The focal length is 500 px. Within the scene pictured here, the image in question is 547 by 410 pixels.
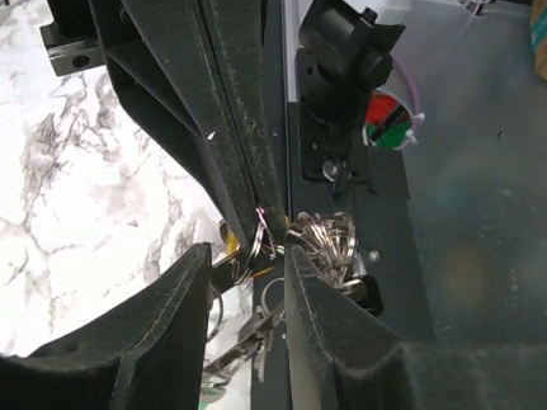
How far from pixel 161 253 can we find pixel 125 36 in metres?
0.300

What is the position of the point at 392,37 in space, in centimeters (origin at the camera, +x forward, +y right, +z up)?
(44.6, 10.8, 15.2)

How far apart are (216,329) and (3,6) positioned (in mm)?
458

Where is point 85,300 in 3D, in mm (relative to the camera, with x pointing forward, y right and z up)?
(396, -150, -76)

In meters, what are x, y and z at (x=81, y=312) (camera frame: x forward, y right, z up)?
(0.390, -0.151, -0.085)

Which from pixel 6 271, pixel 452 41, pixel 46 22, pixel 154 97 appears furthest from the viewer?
pixel 452 41

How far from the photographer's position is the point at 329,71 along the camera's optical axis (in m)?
0.483

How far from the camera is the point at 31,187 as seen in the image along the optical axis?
1.447ft

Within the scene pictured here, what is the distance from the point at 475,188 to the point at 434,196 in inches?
2.12

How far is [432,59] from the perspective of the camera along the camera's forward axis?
659 millimetres

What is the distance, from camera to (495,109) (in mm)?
626

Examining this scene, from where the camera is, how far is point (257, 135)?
0.458ft

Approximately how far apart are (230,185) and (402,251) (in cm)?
36.6

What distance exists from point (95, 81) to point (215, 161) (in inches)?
17.35

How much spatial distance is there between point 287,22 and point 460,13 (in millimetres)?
279

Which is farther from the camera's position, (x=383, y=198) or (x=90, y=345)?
(x=383, y=198)

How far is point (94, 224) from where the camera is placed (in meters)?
0.434

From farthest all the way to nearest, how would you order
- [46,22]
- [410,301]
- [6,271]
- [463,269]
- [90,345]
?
[46,22] → [463,269] → [410,301] → [6,271] → [90,345]

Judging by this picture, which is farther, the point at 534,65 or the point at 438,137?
the point at 534,65

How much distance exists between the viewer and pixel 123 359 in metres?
0.067

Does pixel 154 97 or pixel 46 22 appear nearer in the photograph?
pixel 154 97

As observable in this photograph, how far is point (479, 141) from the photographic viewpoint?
1.926 feet

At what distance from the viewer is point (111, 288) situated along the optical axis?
0.405 m
